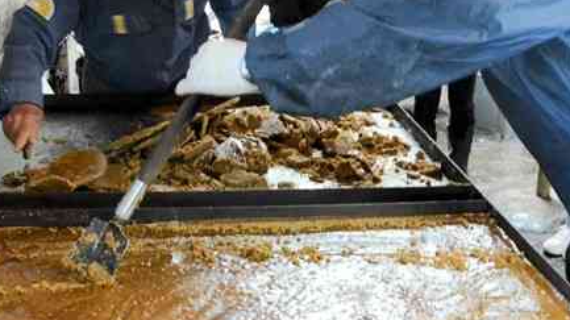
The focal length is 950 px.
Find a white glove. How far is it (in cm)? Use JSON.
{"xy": [217, 71], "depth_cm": 180.9}
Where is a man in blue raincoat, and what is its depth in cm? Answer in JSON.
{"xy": [568, 30], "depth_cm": 161.7}
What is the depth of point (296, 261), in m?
1.826
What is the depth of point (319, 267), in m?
1.803
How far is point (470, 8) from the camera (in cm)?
154.5
